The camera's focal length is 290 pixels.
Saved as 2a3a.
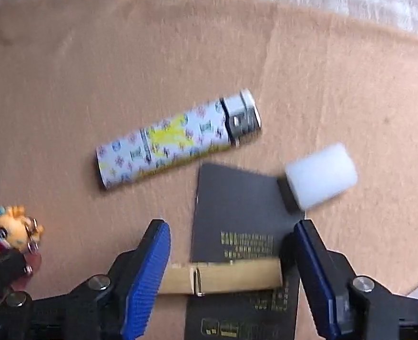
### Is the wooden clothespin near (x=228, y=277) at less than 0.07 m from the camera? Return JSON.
{"answer": false}

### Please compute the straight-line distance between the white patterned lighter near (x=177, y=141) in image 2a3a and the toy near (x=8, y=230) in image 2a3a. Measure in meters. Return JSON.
{"answer_m": 0.106}

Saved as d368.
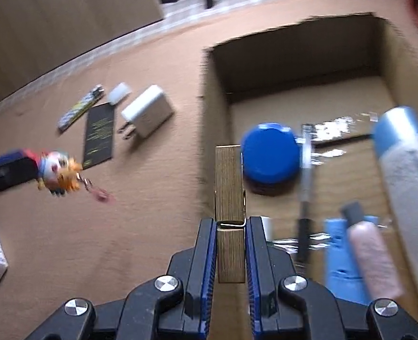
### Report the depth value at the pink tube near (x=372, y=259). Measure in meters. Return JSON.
{"answer_m": 0.156}

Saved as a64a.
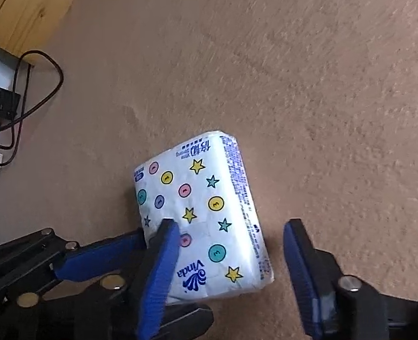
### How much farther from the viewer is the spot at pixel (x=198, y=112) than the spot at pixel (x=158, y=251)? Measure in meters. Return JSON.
{"answer_m": 0.076}

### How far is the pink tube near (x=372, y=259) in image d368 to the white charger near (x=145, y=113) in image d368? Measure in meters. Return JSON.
{"answer_m": 0.245}

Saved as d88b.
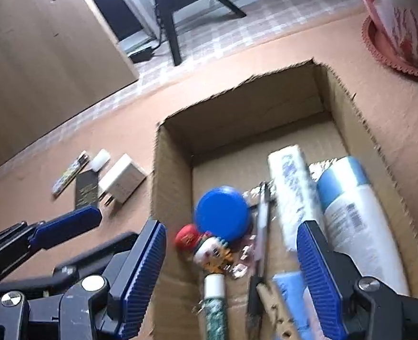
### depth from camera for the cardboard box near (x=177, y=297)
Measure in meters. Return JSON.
{"answer_m": 0.214}

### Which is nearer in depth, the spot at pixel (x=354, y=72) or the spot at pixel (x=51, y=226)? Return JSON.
{"answer": "spot at pixel (x=51, y=226)"}

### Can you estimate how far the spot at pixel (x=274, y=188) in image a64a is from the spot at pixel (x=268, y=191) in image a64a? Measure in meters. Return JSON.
{"answer_m": 0.003}

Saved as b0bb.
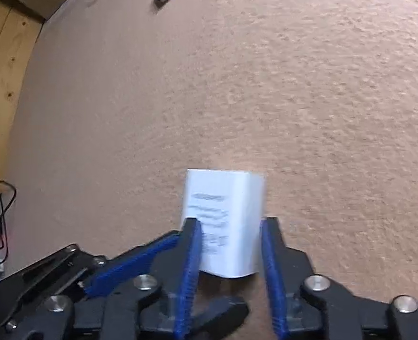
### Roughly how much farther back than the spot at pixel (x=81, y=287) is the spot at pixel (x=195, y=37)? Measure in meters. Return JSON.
{"answer_m": 0.051}

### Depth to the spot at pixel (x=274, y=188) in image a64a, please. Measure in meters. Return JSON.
{"answer_m": 0.142}

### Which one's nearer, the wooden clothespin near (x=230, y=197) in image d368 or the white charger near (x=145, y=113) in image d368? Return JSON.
{"answer": "wooden clothespin"}

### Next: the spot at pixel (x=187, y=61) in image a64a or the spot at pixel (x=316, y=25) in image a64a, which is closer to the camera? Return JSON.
{"answer": "spot at pixel (x=316, y=25) in image a64a"}

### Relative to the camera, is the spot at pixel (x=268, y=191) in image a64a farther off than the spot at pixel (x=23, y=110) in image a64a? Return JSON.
{"answer": false}

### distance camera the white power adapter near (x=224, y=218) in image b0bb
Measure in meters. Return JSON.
{"answer_m": 0.126}

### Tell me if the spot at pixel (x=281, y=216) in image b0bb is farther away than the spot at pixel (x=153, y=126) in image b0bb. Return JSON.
{"answer": false}

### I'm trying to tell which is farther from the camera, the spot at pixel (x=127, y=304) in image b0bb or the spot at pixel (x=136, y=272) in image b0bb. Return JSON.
{"answer": "spot at pixel (x=136, y=272) in image b0bb"}

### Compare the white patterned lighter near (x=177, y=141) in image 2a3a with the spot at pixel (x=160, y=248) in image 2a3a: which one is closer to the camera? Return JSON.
{"answer": "spot at pixel (x=160, y=248) in image 2a3a"}

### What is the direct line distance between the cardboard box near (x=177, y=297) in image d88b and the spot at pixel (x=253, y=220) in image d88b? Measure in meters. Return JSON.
{"answer_m": 0.093}

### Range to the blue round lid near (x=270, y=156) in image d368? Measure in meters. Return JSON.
{"answer_m": 0.226}

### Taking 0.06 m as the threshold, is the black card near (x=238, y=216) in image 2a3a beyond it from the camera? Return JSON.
{"answer": true}

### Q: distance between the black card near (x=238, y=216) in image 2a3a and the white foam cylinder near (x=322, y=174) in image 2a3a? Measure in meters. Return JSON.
{"answer_m": 0.042}

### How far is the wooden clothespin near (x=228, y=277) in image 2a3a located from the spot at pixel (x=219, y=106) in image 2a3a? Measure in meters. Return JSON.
{"answer_m": 0.078}

